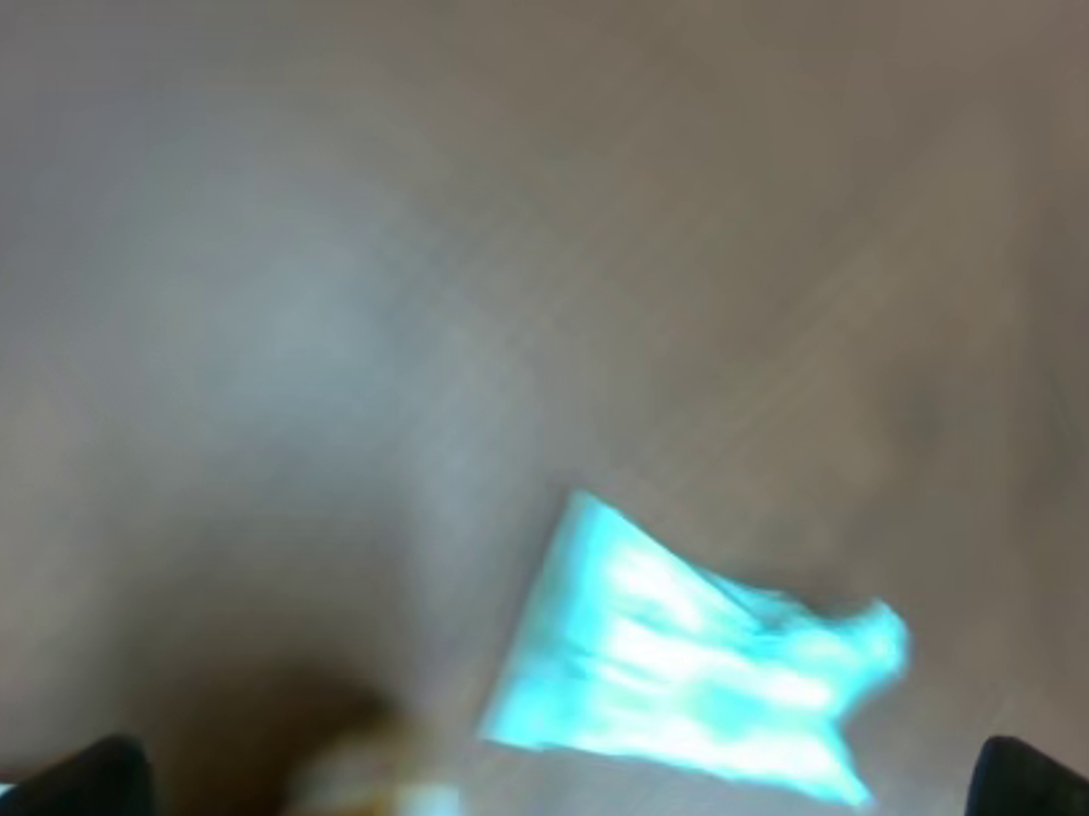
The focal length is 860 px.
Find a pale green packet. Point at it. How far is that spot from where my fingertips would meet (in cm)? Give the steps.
Where the fingertips would meet: pixel (537, 784), depth ~ 9.5 cm
Pale green packet: pixel (682, 671), depth ~ 27.6 cm
Ahead = object depth - fingertip depth = 27.6 - 9.5 = 18.1 cm
Right of the fingertips ~ 4.5 cm
Down from the fingertips ~ 2.8 cm
Straight-line distance = sqrt(ahead**2 + right**2 + down**2) = sqrt(18.1**2 + 4.5**2 + 2.8**2) = 18.9 cm
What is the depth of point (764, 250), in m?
0.315
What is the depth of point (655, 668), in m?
0.274
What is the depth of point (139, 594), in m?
0.260
